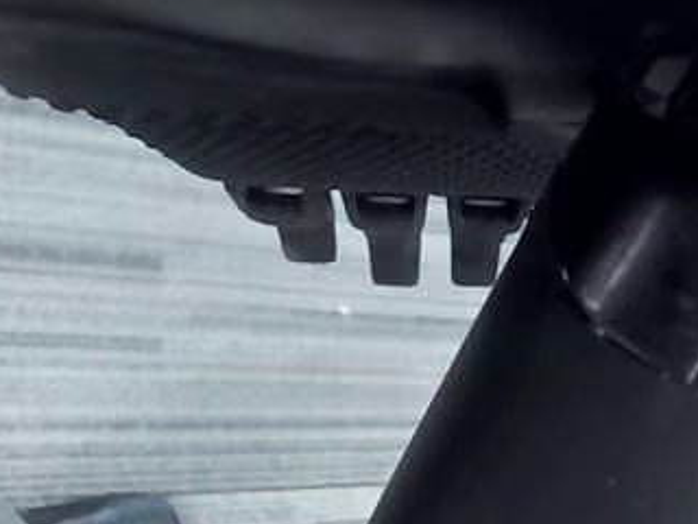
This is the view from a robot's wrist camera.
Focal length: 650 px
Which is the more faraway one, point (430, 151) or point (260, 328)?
point (260, 328)
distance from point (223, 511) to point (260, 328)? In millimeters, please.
about 162mm
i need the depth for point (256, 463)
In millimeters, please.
about 577mm
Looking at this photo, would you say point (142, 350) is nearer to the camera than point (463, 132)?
no
